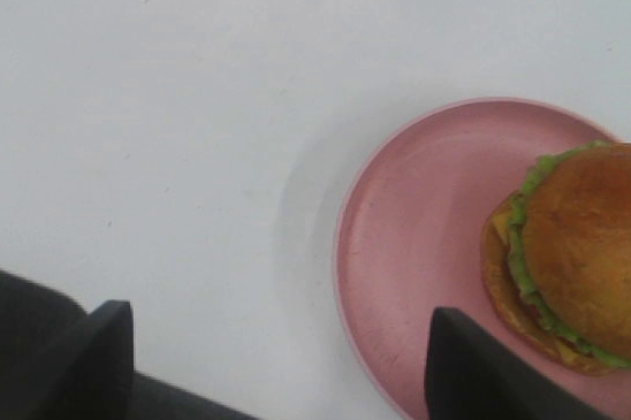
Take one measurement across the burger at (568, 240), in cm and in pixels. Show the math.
Real span ≈ 11.2 cm
Edge pixels: (568, 151), (568, 368)
Span in the image = 368 - 151 = 217 px
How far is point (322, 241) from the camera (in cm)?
34.1
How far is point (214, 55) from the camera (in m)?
0.378
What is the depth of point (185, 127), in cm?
36.1
